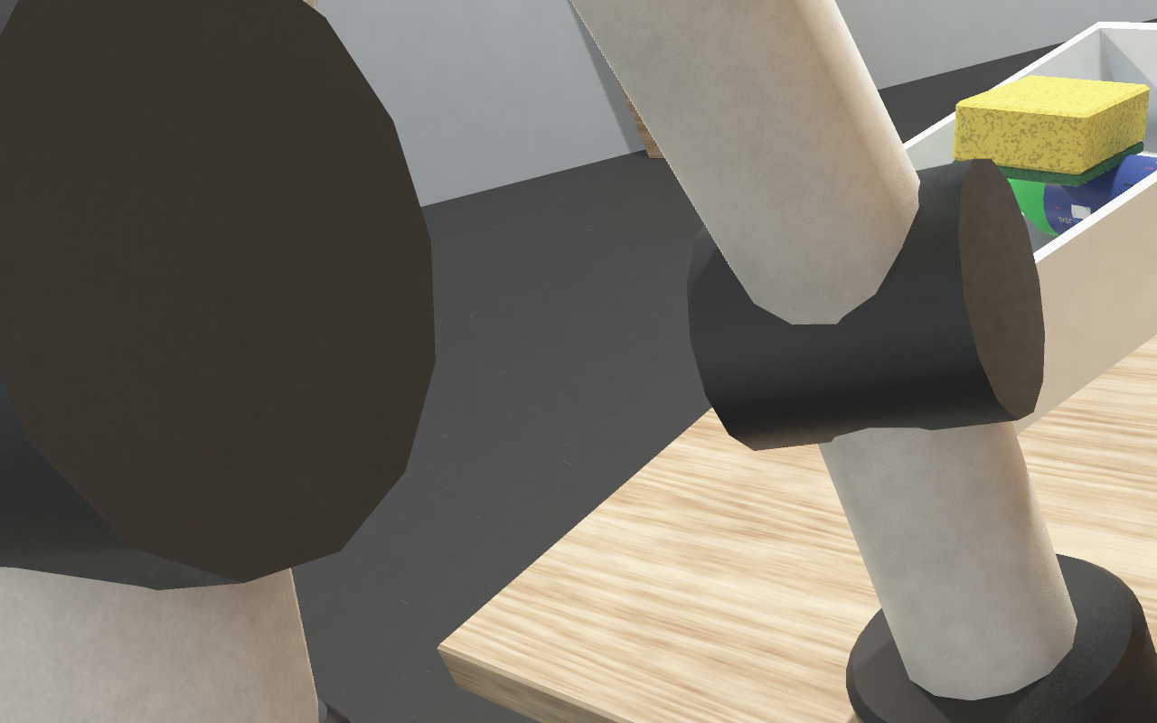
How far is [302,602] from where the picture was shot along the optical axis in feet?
8.21

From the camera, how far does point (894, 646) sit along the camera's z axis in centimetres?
61.1

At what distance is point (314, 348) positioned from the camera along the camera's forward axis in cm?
22.0

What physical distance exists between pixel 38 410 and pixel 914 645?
44.3 centimetres

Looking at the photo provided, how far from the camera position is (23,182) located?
181 mm

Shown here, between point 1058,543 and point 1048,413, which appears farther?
point 1048,413

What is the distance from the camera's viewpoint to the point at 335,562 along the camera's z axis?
2.58m

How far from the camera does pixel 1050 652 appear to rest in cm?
56.4

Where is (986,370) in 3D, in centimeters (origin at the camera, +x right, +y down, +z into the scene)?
(12.5, 0.3, 48.3)

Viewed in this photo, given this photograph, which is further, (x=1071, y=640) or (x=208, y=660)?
(x=1071, y=640)

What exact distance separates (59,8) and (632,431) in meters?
2.39

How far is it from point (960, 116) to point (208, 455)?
69.4 centimetres

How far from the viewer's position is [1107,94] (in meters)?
0.85

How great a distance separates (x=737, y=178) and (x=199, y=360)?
28.2 centimetres

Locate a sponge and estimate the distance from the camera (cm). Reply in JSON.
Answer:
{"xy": [1053, 127], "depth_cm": 80.5}

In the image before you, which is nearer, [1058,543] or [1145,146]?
[1058,543]

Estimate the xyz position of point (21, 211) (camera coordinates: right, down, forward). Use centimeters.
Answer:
(-6.4, -1.7, 18.0)

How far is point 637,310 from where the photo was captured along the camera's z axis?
2985mm
